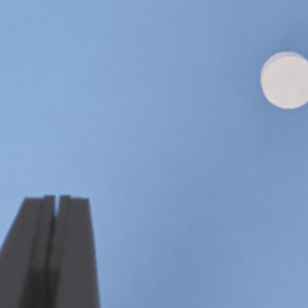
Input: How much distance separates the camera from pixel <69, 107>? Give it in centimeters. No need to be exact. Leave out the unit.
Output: 30
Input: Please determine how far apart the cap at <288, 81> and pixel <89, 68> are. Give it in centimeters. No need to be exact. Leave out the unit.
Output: 9
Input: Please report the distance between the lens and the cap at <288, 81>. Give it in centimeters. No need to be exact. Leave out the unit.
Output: 27
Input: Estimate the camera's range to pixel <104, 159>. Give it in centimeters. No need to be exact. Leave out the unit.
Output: 30
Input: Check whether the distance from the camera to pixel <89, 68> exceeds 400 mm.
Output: no
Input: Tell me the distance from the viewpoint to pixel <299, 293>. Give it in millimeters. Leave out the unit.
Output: 311
